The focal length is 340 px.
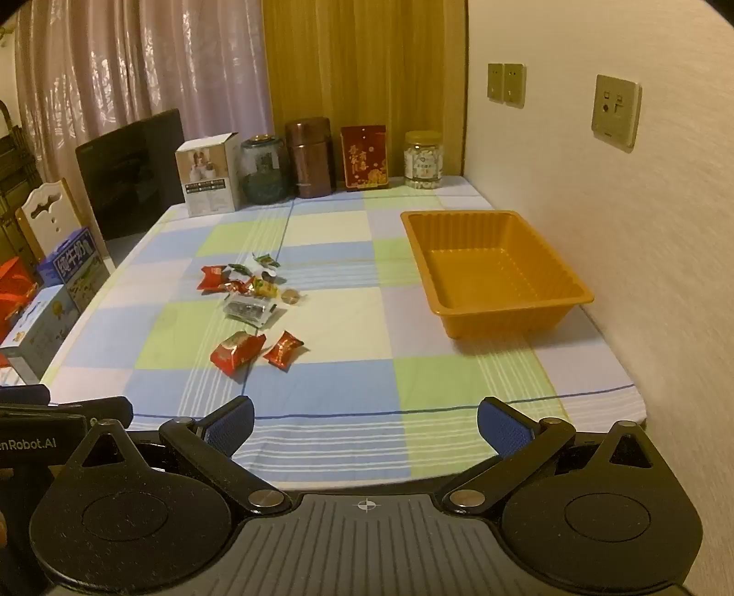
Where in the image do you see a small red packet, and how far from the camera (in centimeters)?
(283,350), 39.5 centimeters

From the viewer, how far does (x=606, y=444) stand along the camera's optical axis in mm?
66

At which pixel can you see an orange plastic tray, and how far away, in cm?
[505,317], 37.2 cm

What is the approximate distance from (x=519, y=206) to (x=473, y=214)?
5.60 inches

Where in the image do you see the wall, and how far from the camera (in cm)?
(642, 275), 31.0 cm

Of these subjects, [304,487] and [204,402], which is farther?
[204,402]

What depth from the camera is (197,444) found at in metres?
0.074

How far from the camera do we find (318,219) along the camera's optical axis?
0.710 meters

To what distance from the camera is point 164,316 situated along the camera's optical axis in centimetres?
48.1

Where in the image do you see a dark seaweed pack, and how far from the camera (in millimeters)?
(248,312), 453 millimeters

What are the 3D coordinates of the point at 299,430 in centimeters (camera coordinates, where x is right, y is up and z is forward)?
(-6.7, -11.3, 32.6)

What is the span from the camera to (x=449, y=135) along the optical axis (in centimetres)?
82.0

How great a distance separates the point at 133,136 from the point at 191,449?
3.668ft

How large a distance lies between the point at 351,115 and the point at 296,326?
2.040 feet

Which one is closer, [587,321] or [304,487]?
[304,487]

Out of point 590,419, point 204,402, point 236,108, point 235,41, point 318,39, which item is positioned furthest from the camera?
point 236,108

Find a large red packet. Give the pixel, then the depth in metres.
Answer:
(237, 352), 0.384 metres

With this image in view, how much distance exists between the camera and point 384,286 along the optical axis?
20.03 inches

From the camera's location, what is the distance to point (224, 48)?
1.171 meters

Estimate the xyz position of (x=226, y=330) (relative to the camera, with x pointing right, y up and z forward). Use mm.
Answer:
(-193, -18, 451)

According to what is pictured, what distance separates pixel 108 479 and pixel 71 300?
1124 millimetres

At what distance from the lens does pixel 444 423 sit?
0.324m
